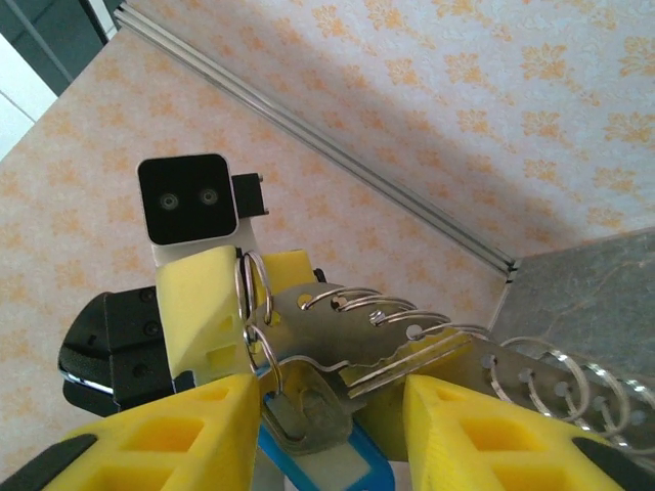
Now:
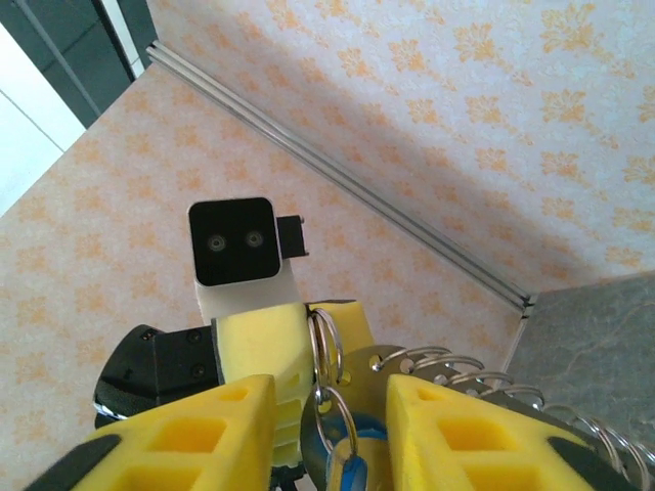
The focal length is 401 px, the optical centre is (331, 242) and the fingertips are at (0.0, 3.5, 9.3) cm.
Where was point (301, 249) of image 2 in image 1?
[260, 207]
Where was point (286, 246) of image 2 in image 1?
[243, 204]
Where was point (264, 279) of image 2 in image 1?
[219, 237]
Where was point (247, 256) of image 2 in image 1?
[201, 214]
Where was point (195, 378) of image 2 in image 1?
[149, 336]
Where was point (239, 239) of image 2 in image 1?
[193, 197]
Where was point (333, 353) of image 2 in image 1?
[261, 294]
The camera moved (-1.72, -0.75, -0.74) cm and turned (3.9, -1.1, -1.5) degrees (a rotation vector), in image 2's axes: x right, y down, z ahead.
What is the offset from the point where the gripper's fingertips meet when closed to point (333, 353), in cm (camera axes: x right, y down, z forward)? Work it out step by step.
Same point in image 1: (261, 294)
Lens distortion: small
Without the rotation = (261, 294) rotated by (-3.9, 1.1, 1.5) degrees = (266, 320)
Disparity in x = 266 - 333 = -67 px
Pixels from centre = 266 - 331 = -65 px
Depth = (focal length × move right - pixels from centre × move ahead) / disparity = (401 × (-1.72) - (-65) × (-0.74)) / (-67) = (-689.72 - 48.1) / (-67) = -737.82 / (-67) = 11.0 cm
Right of the camera = (x - centre x) × depth / focal length = (333 - 331) × 11.0 / 401 = 0.1 cm
Down from the camera = (y - centre y) × depth / focal length = (353 - 242) × 11.0 / 401 = 3.0 cm
Offset = (right, down, depth) - fingertips = (0.1, 3.0, 11.0) - (0.0, 3.5, 9.3) = (0.1, -0.5, 1.7) cm
Is that point where the fingertips would close? no
